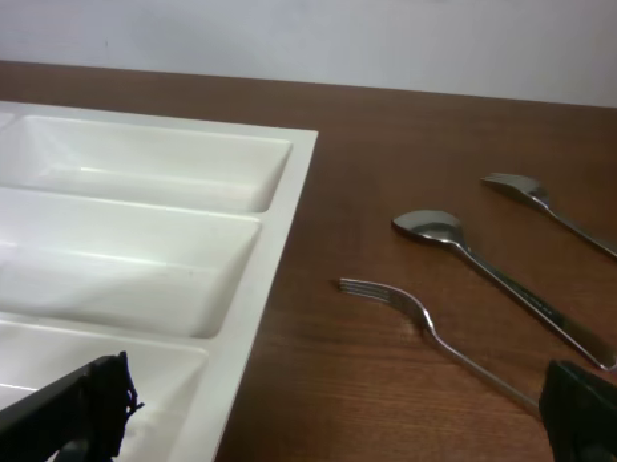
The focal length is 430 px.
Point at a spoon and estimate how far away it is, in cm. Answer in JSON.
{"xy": [430, 225], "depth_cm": 35.6}
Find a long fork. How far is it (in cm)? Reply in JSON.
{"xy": [379, 291], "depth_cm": 31.1}
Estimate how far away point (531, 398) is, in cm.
25.2
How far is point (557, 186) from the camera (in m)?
0.423
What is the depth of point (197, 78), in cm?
59.1
